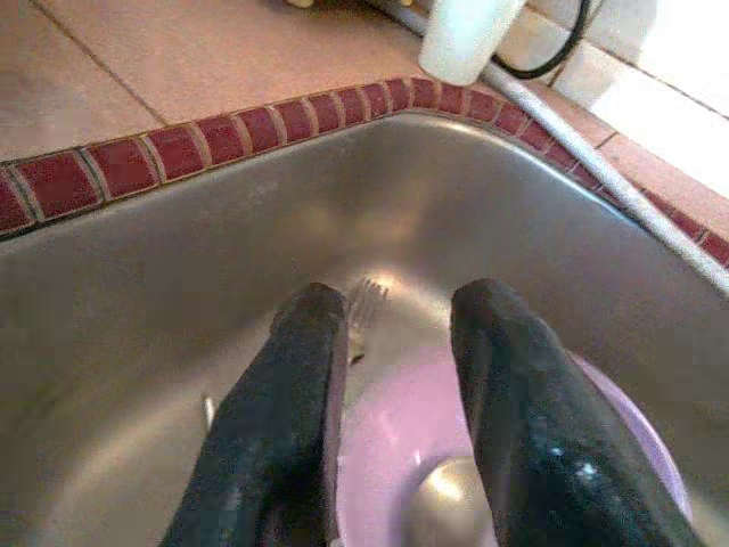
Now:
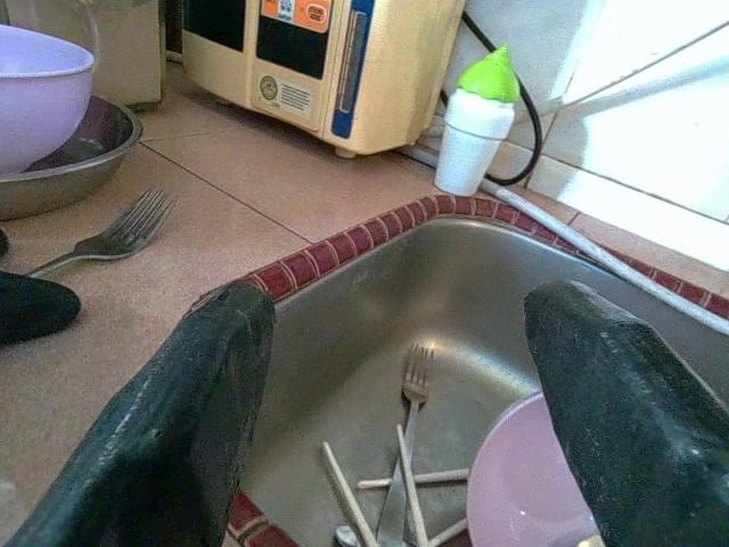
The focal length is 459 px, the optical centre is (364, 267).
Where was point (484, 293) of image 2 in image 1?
[462, 227]
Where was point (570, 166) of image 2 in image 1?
[620, 62]
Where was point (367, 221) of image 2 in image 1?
[284, 101]
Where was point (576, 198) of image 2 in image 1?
[618, 111]
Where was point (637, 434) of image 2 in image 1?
on the gripper
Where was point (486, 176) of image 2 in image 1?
[495, 59]
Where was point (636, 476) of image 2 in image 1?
on the gripper
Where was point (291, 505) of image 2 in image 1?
[142, 478]
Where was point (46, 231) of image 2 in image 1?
out of view
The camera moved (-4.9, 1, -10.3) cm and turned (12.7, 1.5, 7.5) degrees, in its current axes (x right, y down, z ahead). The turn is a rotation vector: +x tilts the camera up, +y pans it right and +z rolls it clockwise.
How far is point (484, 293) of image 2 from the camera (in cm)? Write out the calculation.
In image 1: (462, 227)
Lens distortion: small
Without the rotation = (462, 227) rotated by (-12.7, -1.5, -7.5) degrees = (450, 317)
Disparity in x = 450 − 484 = -34 px
Pixels from centre = 450 − 364 = 86 px
Depth = (focal length × move right − pixels from centre × move ahead) ÷ disparity = (459 × (-4.9) − 86 × (-10.3)) ÷ (-34) = (-2249.1 − (-885.8)) ÷ (-34) = -1363.3 ÷ (-34) = 40.1 cm
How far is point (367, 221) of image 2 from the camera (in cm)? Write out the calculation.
In image 1: (284, 101)
Lens distortion: small
Without the rotation = (284, 101) rotated by (-12.7, -1.5, -7.5) degrees = (262, 220)
Disparity in x = 262 − 367 = -105 px
Pixels from centre = 262 − 364 = -102 px
Depth = (focal length × move right − pixels from centre × move ahead) ÷ disparity = (459 × (-4.9) − (-102) × (-10.3)) ÷ (-105) = (-2249.1 − 1050.6) ÷ (-105) = -3299.7 ÷ (-105) = 31.4 cm
